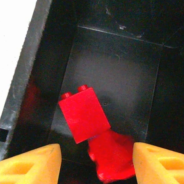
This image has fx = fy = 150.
- I'd like the distance from the camera to the black bin @ 117,64. Use cm.
- 16.7 centimetres
- Is the point at 147,47 out past 6.8 centimetres from the camera? Write 1 for yes and 0 for no.
- 1
- quick check: the point at 82,133 or the point at 39,7 closer to cam?
- The point at 39,7
